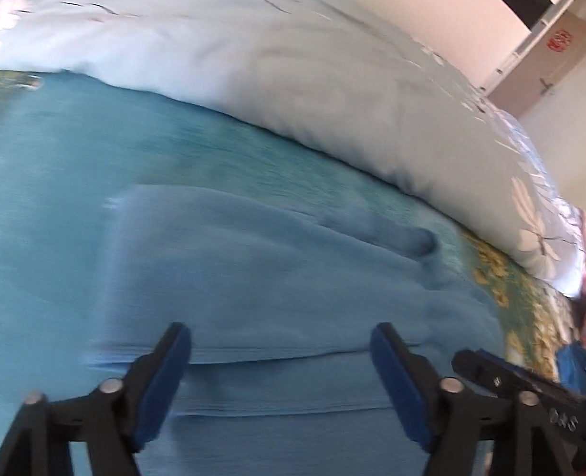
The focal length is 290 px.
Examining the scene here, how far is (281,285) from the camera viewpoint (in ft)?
0.697

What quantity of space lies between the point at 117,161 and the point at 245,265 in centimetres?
14.0

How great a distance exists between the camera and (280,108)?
0.898ft

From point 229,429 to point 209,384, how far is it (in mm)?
32

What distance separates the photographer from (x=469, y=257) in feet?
1.114

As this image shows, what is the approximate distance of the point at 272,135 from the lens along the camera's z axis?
0.965 ft

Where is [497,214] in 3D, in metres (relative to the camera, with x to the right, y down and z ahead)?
(0.313, -0.039, 0.367)

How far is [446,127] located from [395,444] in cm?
40.7

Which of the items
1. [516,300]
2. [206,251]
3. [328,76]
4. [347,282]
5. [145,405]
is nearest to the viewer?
[145,405]

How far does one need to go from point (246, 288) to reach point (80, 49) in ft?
1.020

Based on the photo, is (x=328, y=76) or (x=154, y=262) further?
(x=328, y=76)

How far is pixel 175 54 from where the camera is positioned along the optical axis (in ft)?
0.761

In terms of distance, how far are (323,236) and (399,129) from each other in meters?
0.175

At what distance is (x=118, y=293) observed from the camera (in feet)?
0.505

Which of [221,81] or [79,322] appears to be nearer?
[79,322]

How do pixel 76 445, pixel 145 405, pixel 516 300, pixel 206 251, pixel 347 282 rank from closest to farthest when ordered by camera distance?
pixel 145 405
pixel 76 445
pixel 206 251
pixel 347 282
pixel 516 300

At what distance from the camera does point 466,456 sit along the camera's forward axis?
0.046 meters

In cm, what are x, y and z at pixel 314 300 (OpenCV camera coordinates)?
(1.6, 4.7, 21.8)

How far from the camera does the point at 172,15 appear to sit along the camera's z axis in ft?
0.813

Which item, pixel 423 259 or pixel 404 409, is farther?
pixel 423 259

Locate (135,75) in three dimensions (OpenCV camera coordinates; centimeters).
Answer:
(-15.5, -16.7, 23.1)

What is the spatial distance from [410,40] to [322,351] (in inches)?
40.69

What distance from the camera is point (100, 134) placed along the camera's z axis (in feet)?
0.697
